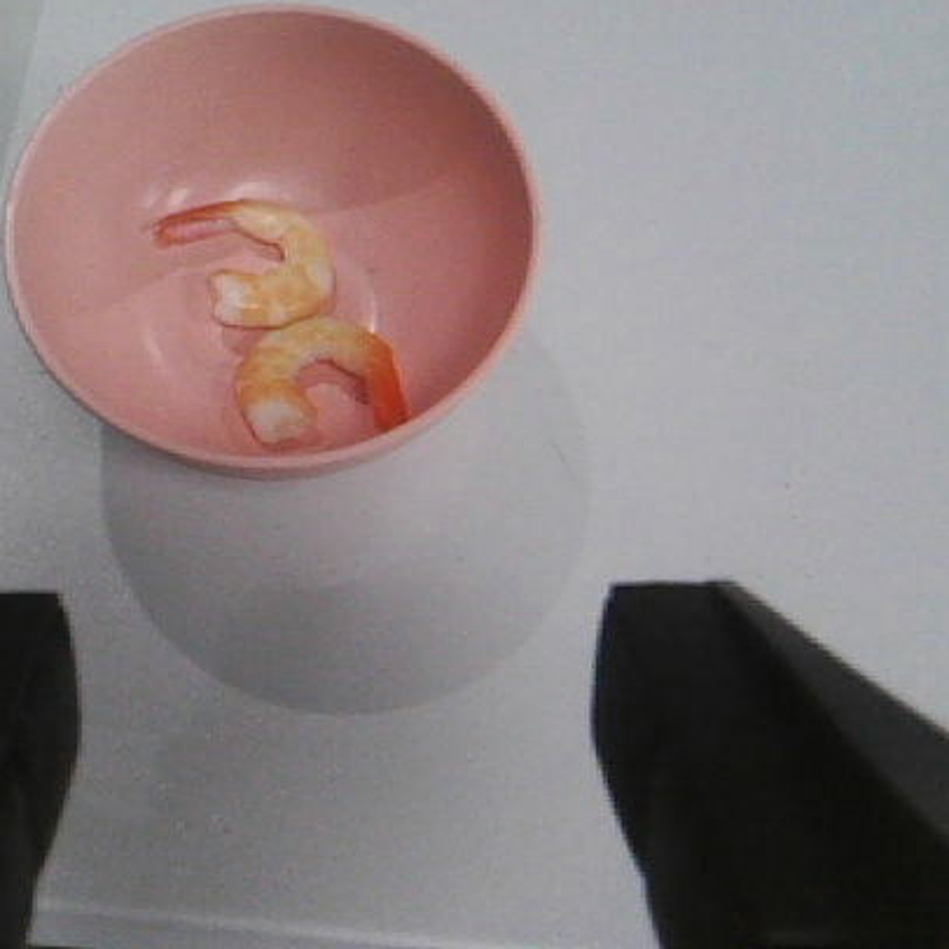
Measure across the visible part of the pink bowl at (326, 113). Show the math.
Real size: about 13.2 cm
Edge pixels: (25, 155), (517, 319)
Apparent size = sqrt((517 - 25)^2 + (319 - 155)^2) = 519 px
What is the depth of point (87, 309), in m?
0.313
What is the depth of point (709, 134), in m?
0.369
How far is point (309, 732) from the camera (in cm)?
29.5
